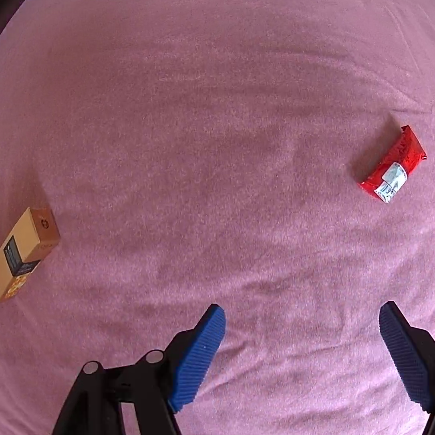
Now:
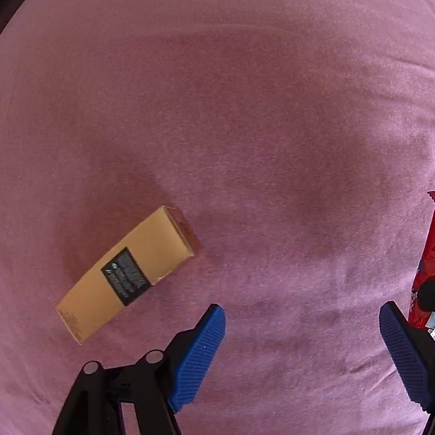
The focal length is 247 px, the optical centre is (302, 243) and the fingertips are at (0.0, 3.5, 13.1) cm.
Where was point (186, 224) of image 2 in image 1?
[50, 221]
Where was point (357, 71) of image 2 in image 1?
[210, 71]
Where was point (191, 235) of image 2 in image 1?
[49, 229]
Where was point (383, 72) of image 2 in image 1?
[244, 66]
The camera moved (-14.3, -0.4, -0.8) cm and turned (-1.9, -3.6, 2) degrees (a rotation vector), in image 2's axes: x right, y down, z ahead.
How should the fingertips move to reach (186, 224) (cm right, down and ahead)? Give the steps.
Same point in image 1: (50, 221)
Lens distortion: too large to triangulate
Depth by eye ≈ 15.3 cm
Right of the camera ≈ -7.8 cm
Down from the camera ≈ -1.3 cm
From the fingertips = (right, down, depth) - fingertips = (-7.8, -1.3, 15.3) - (0.0, 3.5, 13.1) = (-7.8, -4.8, 2.2) cm
Between the fingers? no
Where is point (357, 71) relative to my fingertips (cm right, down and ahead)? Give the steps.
Same point in image 1: (210, 71)
Lens distortion: too large to triangulate
Depth by eye ≈ 20.0 cm
Right of the camera ≈ 5.6 cm
Down from the camera ≈ -17.3 cm
From the fingertips = (right, down, depth) - fingertips = (5.6, -17.3, 20.0) - (0.0, 3.5, 13.1) = (5.6, -20.8, 6.9) cm
Between the fingers? no
